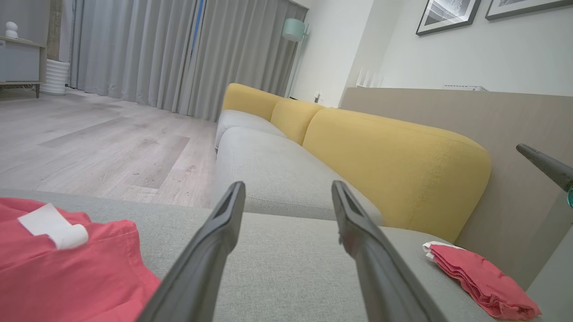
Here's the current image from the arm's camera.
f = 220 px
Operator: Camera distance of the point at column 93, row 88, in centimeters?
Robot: 285.0 cm from the camera.
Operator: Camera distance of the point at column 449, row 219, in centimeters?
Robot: 77.2 cm from the camera.
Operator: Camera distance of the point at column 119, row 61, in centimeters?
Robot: 284.4 cm from the camera.
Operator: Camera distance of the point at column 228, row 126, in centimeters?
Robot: 162.4 cm from the camera.
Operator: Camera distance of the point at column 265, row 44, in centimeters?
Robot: 327.0 cm from the camera.
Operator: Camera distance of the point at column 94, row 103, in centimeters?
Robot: 235.7 cm from the camera.
